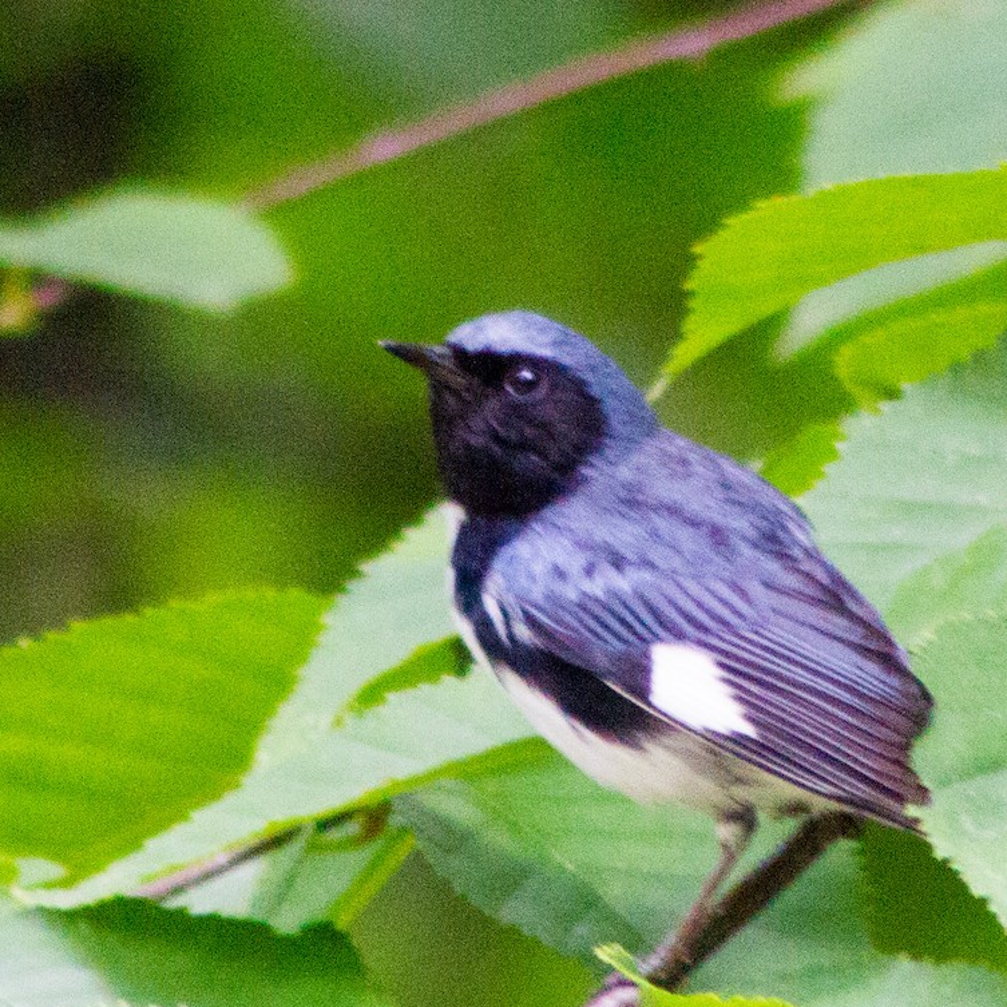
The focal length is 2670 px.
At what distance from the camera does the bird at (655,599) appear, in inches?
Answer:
Approximately 14.3 inches.
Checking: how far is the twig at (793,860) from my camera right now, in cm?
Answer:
Roughly 34.8 centimeters from the viewpoint.
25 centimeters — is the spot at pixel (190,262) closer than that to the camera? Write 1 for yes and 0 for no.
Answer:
0
